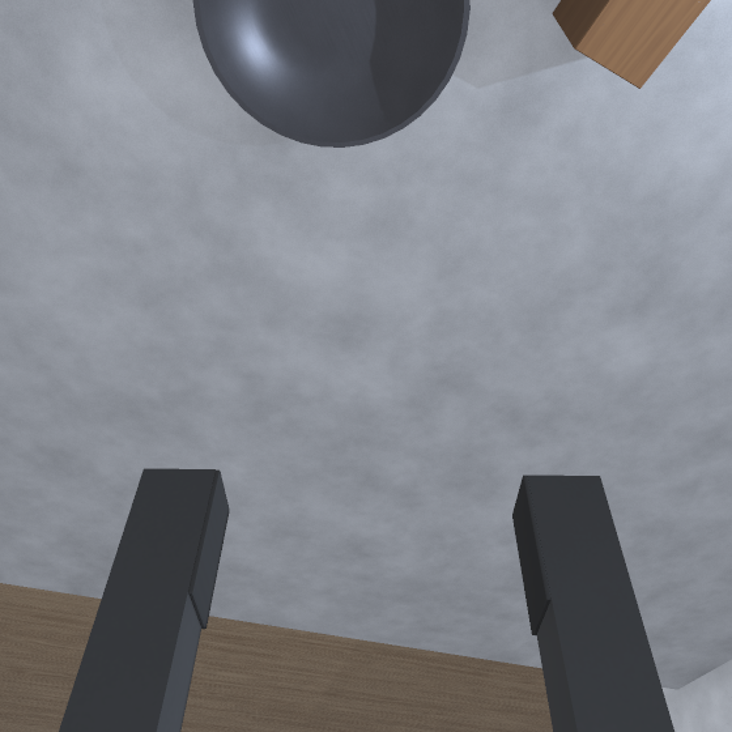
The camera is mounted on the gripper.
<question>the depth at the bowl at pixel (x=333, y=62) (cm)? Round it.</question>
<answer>37 centimeters.</answer>
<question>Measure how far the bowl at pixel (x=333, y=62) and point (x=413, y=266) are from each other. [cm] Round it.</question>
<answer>15 centimeters.</answer>
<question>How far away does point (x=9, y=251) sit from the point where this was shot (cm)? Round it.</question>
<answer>46 centimeters.</answer>
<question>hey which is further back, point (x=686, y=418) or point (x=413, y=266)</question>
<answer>Point (x=686, y=418).</answer>
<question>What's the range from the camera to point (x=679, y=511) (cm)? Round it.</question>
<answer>67 centimeters.</answer>
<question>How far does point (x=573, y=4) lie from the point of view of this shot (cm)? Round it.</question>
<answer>33 centimeters.</answer>
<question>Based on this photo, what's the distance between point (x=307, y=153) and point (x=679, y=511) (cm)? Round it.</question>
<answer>52 centimeters.</answer>
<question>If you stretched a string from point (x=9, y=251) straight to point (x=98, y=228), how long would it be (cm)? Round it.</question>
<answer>7 centimeters.</answer>
